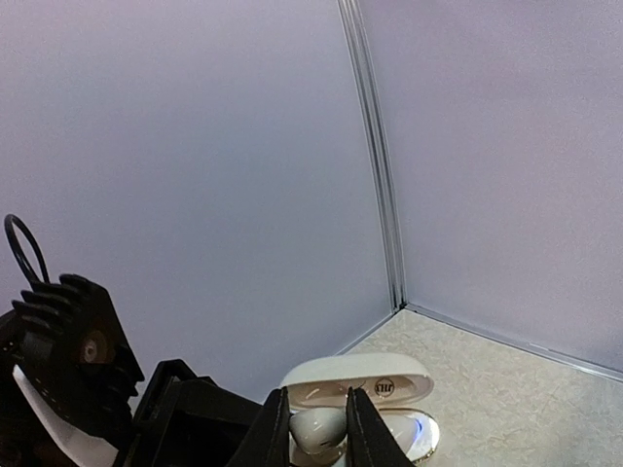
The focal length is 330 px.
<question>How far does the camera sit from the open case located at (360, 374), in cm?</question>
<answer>Somewhere near 10.5 cm.</answer>
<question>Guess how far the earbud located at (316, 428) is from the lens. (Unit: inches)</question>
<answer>Its depth is about 3.5 in.</answer>
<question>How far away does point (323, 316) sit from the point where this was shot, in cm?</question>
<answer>I'd estimate 71.2 cm.</answer>
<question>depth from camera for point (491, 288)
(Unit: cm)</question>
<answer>Somewhere near 61.6 cm.</answer>
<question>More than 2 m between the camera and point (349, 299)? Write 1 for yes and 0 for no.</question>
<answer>0</answer>
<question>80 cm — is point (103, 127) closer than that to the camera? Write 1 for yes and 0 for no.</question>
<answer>1</answer>
